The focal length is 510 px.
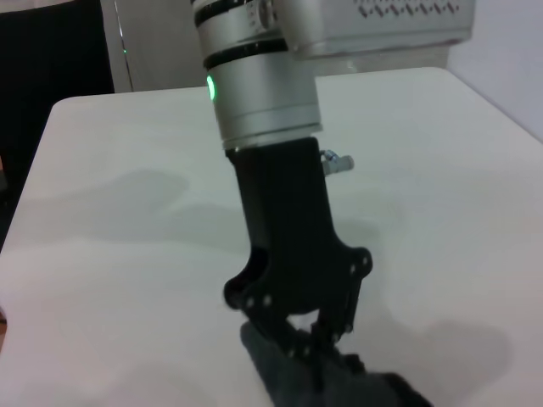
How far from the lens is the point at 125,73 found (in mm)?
1832

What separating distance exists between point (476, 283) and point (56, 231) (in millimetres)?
386

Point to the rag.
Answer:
(339, 384)

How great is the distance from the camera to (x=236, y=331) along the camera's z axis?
15.70 inches

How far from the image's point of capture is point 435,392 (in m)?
0.356

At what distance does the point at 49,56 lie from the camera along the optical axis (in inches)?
49.39

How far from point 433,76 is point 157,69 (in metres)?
1.256

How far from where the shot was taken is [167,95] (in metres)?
0.741

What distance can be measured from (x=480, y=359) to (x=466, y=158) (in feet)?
0.926

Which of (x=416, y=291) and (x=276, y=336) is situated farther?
(x=416, y=291)

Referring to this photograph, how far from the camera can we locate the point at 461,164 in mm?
583

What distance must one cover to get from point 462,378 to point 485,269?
0.120 meters

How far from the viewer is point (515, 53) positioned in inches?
25.45

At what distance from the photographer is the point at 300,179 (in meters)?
0.262

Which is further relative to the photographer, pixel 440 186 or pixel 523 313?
pixel 440 186

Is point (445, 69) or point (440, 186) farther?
point (445, 69)

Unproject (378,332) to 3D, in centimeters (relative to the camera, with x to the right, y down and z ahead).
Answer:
(7.8, 9.8, 39.7)

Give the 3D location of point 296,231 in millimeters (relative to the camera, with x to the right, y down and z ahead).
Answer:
(10, 14, 263)
